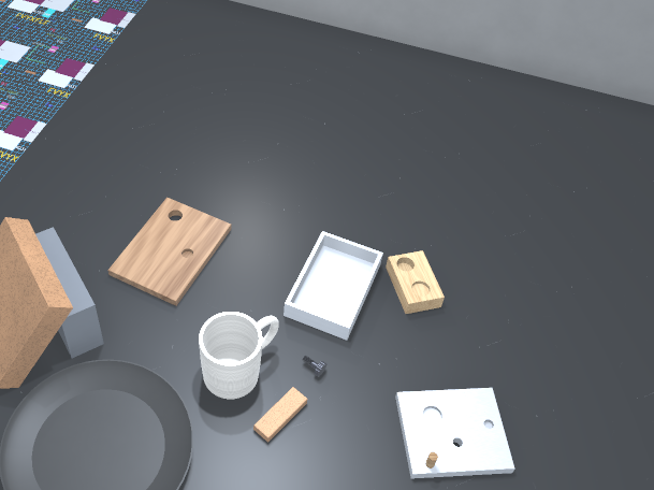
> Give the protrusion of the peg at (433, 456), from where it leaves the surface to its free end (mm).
21 mm
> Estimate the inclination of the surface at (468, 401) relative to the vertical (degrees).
90 degrees
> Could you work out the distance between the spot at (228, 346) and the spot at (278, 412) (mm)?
105 mm
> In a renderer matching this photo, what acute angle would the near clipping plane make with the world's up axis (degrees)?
51 degrees
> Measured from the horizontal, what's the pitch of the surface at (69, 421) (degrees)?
0 degrees
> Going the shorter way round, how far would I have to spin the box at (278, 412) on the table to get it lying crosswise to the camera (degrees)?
50 degrees
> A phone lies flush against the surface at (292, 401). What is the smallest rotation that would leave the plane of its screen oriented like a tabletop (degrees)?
0 degrees
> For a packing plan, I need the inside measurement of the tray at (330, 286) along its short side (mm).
77 mm
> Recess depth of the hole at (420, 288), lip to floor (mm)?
6 mm
